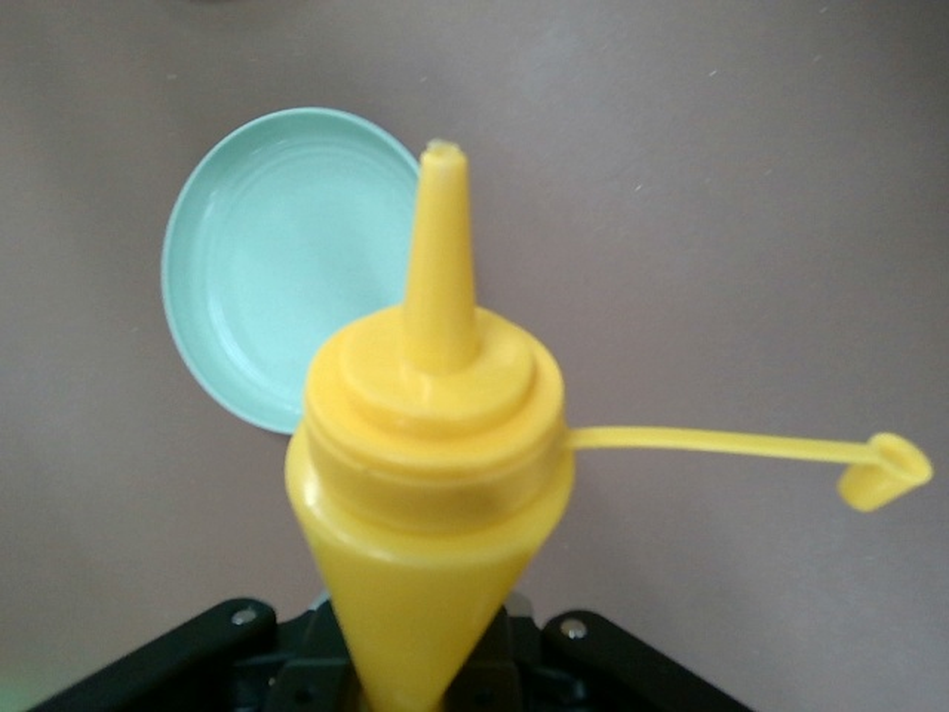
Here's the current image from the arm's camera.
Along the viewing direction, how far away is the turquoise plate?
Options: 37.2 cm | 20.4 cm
37.2 cm
